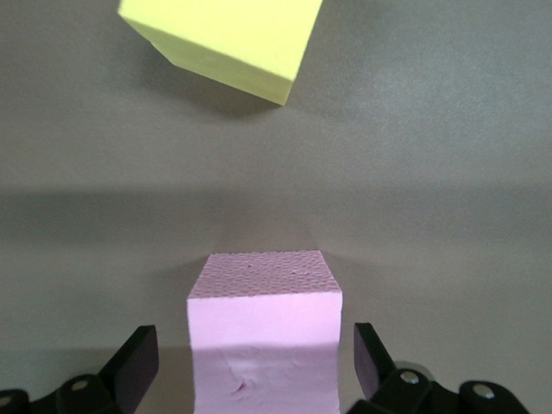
tool tip to the yellow block at pixel (246, 45), distance please
A. 0.25 meters B. 0.06 meters C. 0.13 meters D. 0.50 meters

C

Measure how far the pink block at pixel (265, 310) is from the gripper's fingertips.
A. 0.02 meters B. 0.05 meters C. 0.01 meters

B

